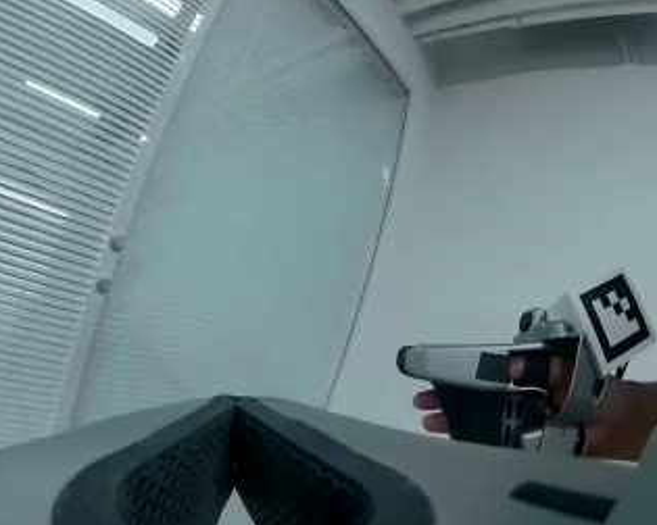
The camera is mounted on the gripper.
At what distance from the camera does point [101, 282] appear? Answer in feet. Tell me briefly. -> 2.1 feet.
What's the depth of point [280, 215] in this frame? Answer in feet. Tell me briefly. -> Maybe 3.6 feet.
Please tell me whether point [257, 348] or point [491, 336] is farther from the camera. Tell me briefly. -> Point [491, 336] is the more distant one.
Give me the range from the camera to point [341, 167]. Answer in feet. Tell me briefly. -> Roughly 4.4 feet.
